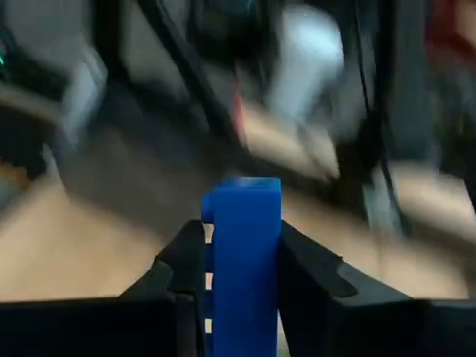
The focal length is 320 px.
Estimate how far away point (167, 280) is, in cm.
6.5
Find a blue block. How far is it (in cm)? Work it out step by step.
Position in the image: (242, 260)
Edges: (213, 268), (275, 266)
Size in the image = √((275 − 213)² + (268 − 266)²) = 62 px
True size ≈ 1.7 cm
Distance = focal length × true size / size in the image = 320 × 1.7 / 62 = 8.8 cm
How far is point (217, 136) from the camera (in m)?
0.423
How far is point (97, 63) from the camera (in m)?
0.410
